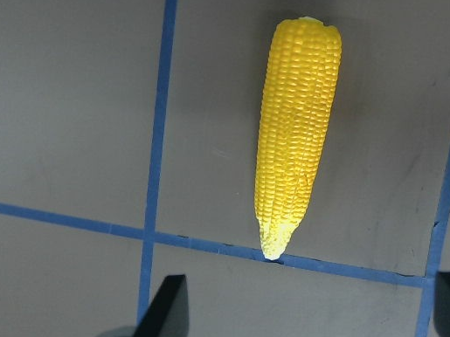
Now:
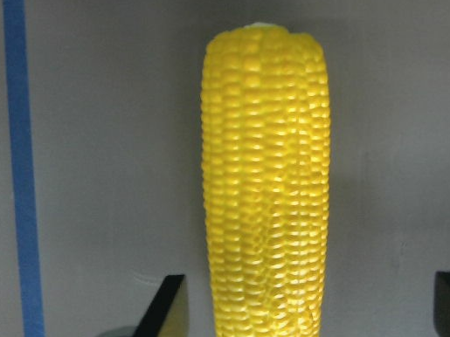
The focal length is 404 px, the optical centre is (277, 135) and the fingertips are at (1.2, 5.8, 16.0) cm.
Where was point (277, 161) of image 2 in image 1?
[302, 93]
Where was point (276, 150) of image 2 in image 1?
[303, 87]
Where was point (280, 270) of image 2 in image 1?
[294, 150]
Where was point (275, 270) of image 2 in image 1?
[291, 149]
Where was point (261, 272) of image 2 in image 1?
[284, 149]
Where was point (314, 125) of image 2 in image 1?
[326, 78]
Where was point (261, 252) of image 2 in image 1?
[285, 139]
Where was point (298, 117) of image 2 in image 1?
[317, 72]
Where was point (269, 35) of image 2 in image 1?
[310, 25]
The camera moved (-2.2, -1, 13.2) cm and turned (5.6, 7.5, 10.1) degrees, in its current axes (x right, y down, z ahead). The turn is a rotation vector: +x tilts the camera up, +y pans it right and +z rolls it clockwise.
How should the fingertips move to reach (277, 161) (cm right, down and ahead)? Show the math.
In image 1: (302, 93)
Lens distortion: small
Without the rotation = (302, 93) rotated by (-5.6, -7.5, -10.1) degrees = (245, 133)
Disparity in x = 245 - 277 = -32 px
Pixels from centre = 245 - 277 = -32 px
Depth = (focal length * move right - pixels from centre * move ahead) / disparity = (404 * (-2.2) - (-32) * 13.2) / (-32) = (-888.8 - (-422.4)) / (-32) = -466.4 / (-32) = 14.6 cm
Right of the camera = (x - centre x) * depth / focal length = (277 - 277) * 14.6 / 404 = 0.0 cm
Down from the camera = (y - centre y) * depth / focal length = (161 - 135) * 14.6 / 404 = 0.9 cm
From the fingertips = (right, down, depth) - fingertips = (0.0, 0.9, 14.6) - (1.2, 5.8, 16.0) = (-1.2, -4.9, -1.4) cm
Is that point where the fingertips would close? no
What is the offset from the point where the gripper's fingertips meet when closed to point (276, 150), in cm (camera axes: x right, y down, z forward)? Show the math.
In image 1: (303, 87)
Lens distortion: small
Without the rotation = (303, 87) rotated by (-5.6, -7.5, -10.1) degrees = (245, 127)
Disparity in x = 245 - 276 = -31 px
Pixels from centre = 245 - 277 = -32 px
Depth = (focal length * move right - pixels from centre * move ahead) / disparity = (404 * (-2.2) - (-32) * 13.2) / (-31) = (-888.8 - (-422.4)) / (-31) = -466.4 / (-31) = 15.0 cm
Right of the camera = (x - centre x) * depth / focal length = (276 - 277) * 15.0 / 404 = 0.0 cm
Down from the camera = (y - centre y) * depth / focal length = (150 - 135) * 15.0 / 404 = 0.6 cm
From the fingertips = (right, down, depth) - fingertips = (0.0, 0.6, 15.0) - (1.2, 5.8, 16.0) = (-1.2, -5.2, -1.0) cm
Is that point where the fingertips would close? no
